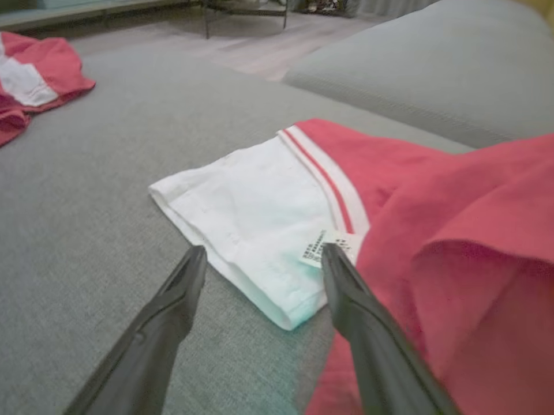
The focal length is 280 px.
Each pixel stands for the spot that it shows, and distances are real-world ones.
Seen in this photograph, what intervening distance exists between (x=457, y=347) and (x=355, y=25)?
10.015 ft

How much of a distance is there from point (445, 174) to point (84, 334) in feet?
0.593

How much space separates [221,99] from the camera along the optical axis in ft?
1.021

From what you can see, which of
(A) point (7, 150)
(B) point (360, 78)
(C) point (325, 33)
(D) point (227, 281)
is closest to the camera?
(D) point (227, 281)

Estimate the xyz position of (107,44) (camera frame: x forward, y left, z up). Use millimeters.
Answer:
(1716, 1031, 995)

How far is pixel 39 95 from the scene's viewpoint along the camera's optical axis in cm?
26.4

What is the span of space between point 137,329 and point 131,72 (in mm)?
388

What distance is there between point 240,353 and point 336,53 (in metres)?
0.596

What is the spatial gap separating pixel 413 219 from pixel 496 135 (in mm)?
411

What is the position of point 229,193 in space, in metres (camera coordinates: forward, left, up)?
(0.186, 0.031, 0.009)

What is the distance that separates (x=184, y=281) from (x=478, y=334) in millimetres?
113

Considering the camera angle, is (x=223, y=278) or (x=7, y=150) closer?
(x=223, y=278)

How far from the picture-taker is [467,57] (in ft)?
1.888

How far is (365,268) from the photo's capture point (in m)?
0.125

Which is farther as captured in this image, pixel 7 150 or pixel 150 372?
pixel 7 150

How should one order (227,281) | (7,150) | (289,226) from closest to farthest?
(227,281), (289,226), (7,150)

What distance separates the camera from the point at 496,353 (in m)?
0.105

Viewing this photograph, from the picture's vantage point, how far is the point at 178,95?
0.310 meters

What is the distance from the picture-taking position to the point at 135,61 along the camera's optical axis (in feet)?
1.338

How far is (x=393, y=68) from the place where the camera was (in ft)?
1.718

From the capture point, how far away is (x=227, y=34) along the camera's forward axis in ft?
6.651

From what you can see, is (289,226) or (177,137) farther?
(177,137)

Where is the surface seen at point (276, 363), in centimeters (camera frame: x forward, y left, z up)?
(11.5, 0.0, -6.6)
